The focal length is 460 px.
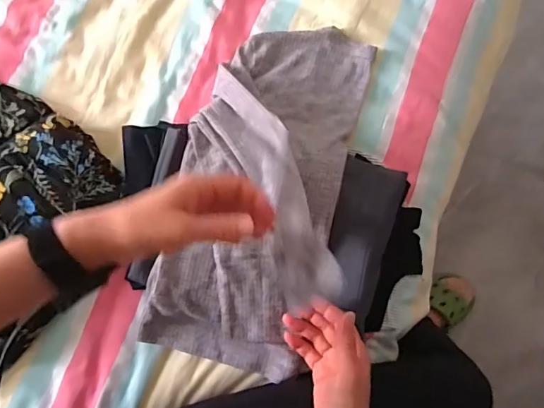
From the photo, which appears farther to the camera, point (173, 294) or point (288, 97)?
point (288, 97)

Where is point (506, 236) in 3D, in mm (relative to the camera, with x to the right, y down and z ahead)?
(578, 79, 1145)

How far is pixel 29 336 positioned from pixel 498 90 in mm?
1212

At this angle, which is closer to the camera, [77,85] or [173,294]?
[173,294]

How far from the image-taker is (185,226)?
1.163 ft

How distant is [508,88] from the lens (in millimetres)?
1219

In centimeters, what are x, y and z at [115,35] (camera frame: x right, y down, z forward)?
(-22.2, -23.8, 64.7)

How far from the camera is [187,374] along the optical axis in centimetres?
54.6

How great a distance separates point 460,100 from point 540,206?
2.012 ft

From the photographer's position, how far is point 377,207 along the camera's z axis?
1.775 feet

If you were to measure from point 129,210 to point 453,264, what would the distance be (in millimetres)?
1024

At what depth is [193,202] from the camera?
0.364 meters

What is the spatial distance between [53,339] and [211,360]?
0.645 ft

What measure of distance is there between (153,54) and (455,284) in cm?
78.2

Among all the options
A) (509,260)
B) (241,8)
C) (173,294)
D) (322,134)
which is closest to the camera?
(173,294)

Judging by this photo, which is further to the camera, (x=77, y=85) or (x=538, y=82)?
(x=538, y=82)

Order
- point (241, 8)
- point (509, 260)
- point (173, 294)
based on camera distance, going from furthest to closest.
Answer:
1. point (509, 260)
2. point (241, 8)
3. point (173, 294)

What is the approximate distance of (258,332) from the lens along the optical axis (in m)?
0.526

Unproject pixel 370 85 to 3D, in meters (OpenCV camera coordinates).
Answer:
(0.137, -0.166, 0.647)

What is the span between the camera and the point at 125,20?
0.655m

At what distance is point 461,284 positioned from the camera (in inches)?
40.10

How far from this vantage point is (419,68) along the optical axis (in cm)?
65.3

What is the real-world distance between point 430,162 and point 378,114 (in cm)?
9.6
